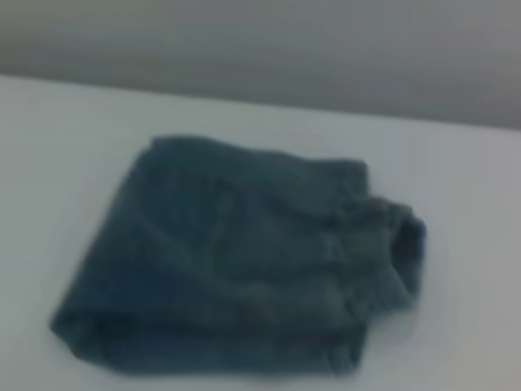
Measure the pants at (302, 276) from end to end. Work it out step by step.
Physical size ≈ 26.9 cm
Opposite edges: (92, 244), (417, 294)
Size in the image = √((417 − 92)² + (294 − 244)²) = 329 px
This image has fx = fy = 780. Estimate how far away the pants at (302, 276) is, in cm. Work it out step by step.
Depth = focal length × physical size ÷ size in the image = 780 × 26.9 ÷ 329 = 63.8 cm
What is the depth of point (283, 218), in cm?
68.5
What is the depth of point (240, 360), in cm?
58.4
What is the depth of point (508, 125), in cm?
84.0
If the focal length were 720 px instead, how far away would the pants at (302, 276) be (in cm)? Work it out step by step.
Depth = focal length × physical size ÷ size in the image = 720 × 26.9 ÷ 329 = 58.9 cm
